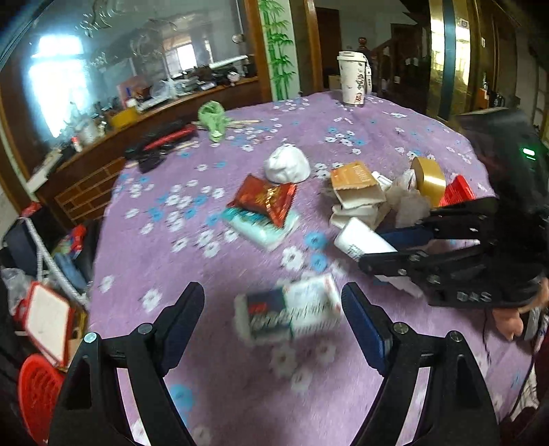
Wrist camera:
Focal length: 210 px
Query: Am I right that the green rag at (x=214, y=118) is closer to the camera than the blue-and-white box at (x=288, y=316), or not? Answer yes or no.
Result: No
Query: How far does the red snack bag at (x=266, y=201) lie from the point of view of this shot? No need to be exact.
Result: Maybe 9 inches.
Query: Which lies at the greater depth: the black-and-red pouch at (x=160, y=142) or the teal tissue pack at (x=264, y=233)?
Result: That's the black-and-red pouch.
Query: Find the depth of the round table at (x=240, y=395). No need to be exact.
Result: 5 inches or so.
Query: Which is closer to where the photo was taken from, the white wad at (x=288, y=165) or the paper cup at (x=352, y=79)?
Result: It's the white wad.
Query: what depth is point (x=352, y=299) at
No need to be exact.
Result: 4 inches from the camera.
Query: Tell me the distance between the camera and point (x=151, y=302). No need to be exact.
Result: 8 inches or so.
Query: Camera-to-point (x=206, y=236) range? No need to be exact.
Result: Looks like 10 inches.
